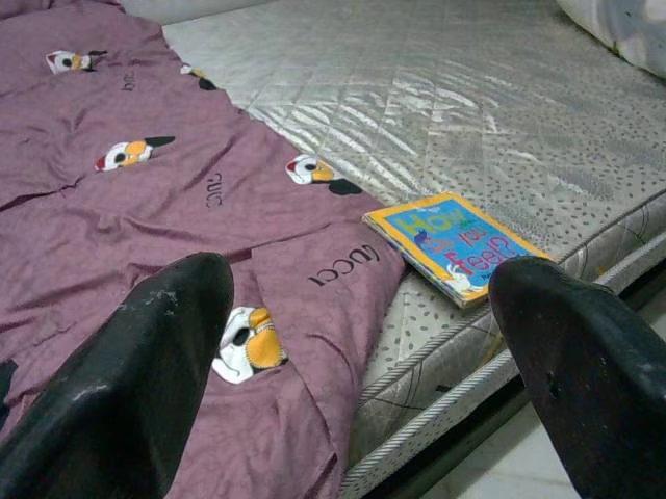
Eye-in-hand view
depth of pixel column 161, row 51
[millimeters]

around 1015mm

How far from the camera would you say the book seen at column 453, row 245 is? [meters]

around 0.520m

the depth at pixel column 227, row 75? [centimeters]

around 98.3cm

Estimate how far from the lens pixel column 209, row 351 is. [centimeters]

around 9.2cm

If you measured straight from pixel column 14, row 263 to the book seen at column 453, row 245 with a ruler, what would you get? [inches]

around 22.0in

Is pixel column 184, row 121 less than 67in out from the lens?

yes

